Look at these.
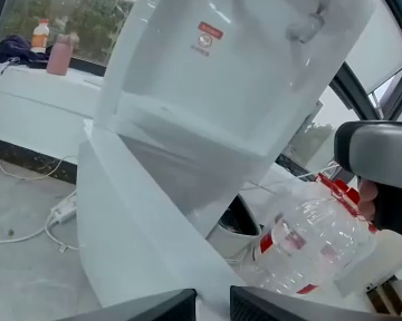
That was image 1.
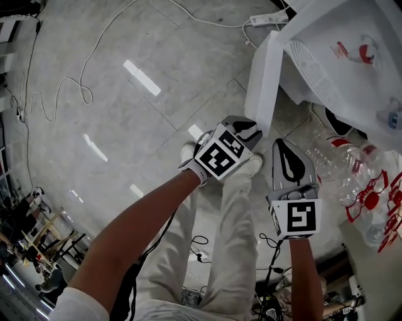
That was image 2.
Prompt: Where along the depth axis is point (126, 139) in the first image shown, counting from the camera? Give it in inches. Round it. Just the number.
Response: 10

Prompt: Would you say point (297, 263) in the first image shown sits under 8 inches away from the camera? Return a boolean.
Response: false

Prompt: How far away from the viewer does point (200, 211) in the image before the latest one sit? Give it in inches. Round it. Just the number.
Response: 16

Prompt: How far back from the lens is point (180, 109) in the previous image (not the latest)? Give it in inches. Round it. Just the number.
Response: 10

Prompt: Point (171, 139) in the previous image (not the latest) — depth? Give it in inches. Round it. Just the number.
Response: 9

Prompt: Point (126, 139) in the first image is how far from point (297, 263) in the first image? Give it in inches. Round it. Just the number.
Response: 21

